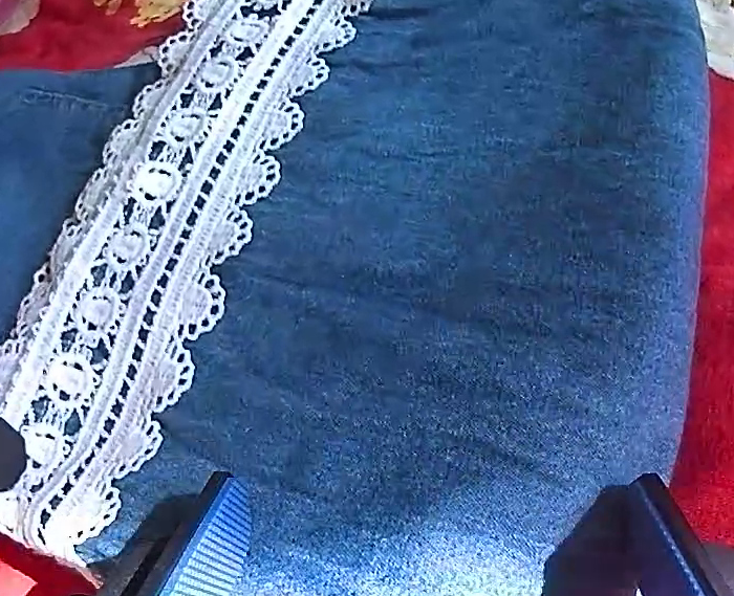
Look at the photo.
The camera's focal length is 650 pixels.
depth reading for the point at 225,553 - 10.5 cm.
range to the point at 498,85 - 17.1 cm.
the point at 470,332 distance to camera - 13.0 cm.
